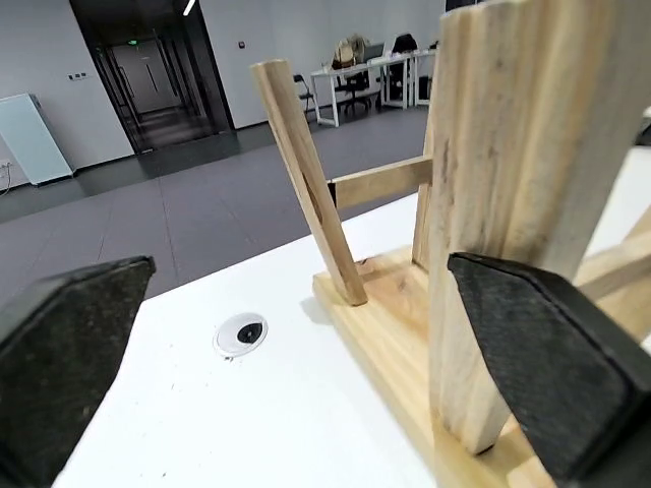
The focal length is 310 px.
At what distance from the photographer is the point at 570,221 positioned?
74mm

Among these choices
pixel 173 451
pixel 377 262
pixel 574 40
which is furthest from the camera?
pixel 377 262

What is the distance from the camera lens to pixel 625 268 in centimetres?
14.8

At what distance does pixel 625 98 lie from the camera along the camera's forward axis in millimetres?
63

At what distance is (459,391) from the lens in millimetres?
147

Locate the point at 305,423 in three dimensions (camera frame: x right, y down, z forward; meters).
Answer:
(-0.009, 0.123, 0.223)

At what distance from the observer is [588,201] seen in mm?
74

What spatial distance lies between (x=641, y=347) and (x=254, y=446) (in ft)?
0.741

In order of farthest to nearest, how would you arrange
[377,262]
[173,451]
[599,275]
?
[377,262] → [173,451] → [599,275]

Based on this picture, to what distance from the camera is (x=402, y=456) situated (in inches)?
7.70

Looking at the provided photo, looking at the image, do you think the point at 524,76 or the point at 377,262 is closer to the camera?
the point at 524,76

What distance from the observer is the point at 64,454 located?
6.3 centimetres

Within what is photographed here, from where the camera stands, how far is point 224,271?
409 mm

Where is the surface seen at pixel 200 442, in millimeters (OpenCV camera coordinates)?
(-85, 138, 224)

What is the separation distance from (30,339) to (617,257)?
0.730 feet

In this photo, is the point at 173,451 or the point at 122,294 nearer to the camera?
the point at 122,294

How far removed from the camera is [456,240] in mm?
98

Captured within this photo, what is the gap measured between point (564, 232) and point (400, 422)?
0.580 feet

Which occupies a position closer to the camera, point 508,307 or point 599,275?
point 508,307

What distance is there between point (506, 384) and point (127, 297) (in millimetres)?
100

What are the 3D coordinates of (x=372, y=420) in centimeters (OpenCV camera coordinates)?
(3.8, 11.8, 21.6)

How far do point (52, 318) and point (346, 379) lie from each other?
21.9 cm

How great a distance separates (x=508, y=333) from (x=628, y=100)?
56 mm
